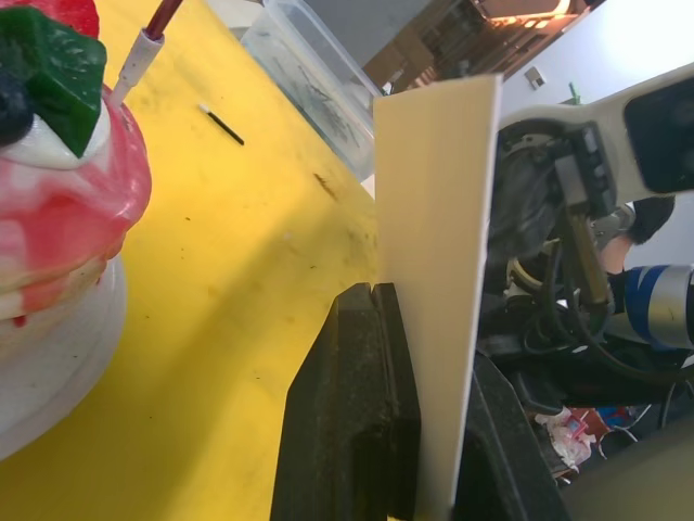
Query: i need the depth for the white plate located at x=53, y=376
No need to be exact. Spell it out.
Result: one hundred twenty millimetres
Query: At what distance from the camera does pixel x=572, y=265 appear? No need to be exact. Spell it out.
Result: one hundred seventy-seven millimetres
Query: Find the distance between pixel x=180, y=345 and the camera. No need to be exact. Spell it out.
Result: one hundred seventy-two millimetres
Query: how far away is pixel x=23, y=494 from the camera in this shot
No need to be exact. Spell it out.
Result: one hundred thirteen millimetres
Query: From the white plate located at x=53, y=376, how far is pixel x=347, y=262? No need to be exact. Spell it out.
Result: two hundred twenty millimetres
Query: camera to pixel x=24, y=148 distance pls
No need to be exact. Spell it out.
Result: eighty-five millimetres
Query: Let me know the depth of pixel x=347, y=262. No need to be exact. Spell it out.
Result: three hundred twenty-one millimetres
